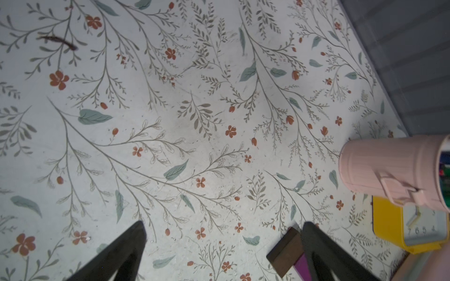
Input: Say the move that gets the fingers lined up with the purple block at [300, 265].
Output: Correction is 11.4 cm to the right and 17.4 cm down.
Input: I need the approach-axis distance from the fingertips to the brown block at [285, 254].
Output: 7.2 cm ahead.
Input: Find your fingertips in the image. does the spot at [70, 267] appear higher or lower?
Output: In the image, the spot at [70, 267] appears lower than the fingertips.
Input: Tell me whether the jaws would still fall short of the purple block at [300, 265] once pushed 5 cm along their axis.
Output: Yep.
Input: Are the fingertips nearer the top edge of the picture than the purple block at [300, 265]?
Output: Yep.
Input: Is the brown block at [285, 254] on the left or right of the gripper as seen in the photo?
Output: Confirmed: right.
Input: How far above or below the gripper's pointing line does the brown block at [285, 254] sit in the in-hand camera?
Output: 15.2 cm down in the wrist view.
